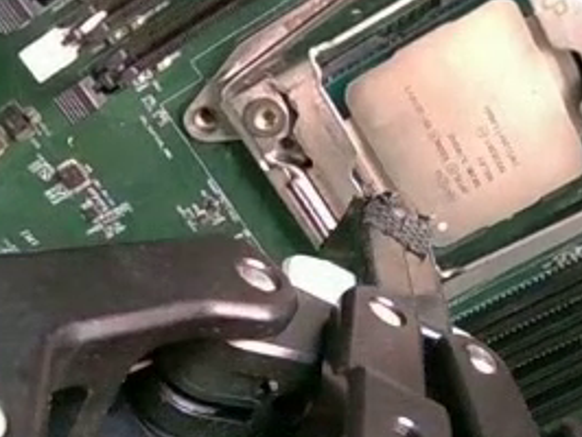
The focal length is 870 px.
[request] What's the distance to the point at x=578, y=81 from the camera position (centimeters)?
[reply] Around 17.6 cm.
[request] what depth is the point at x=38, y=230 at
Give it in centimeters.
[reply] Its depth is about 20.0 cm.
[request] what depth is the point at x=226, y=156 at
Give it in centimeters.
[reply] Approximately 19.2 cm.
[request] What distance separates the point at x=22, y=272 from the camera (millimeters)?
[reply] Around 91 mm.
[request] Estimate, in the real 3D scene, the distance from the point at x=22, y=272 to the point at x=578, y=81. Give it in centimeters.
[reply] approx 12.5 cm
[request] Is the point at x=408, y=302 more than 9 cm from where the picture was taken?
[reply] yes
